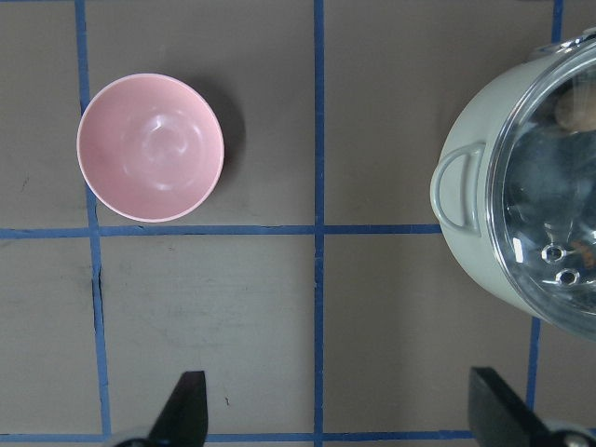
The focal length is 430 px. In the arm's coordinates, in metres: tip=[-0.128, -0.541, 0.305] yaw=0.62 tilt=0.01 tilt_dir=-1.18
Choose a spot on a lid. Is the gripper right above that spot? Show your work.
Lid: at (541, 185)
Going straight down, the gripper lands at: (312, 246)
Offset right in the image ≈ 0.220 m
Offset up in the image ≈ 0.065 m
Image right, in the arm's axes = (cos(yaw), sin(yaw)) = (cos(0.62), sin(0.62)) = (0.814, 0.581)
Image up, in the arm's axes = (-sin(yaw), cos(yaw)) = (-0.581, 0.814)
Move = offset right × image right + offset up × image up = 0.220 × (0.814, 0.581) + 0.065 × (-0.581, 0.814) = (0.141, 0.181) m
New position = tip + move = (-0.128, -0.541) + (0.141, 0.181) = (0.013, -0.360) m
Distance to move = √(0.141² + 0.181²) = 0.229 m
Lined up (within 0.02 m)? 0.229 ≥ 0.02, so no
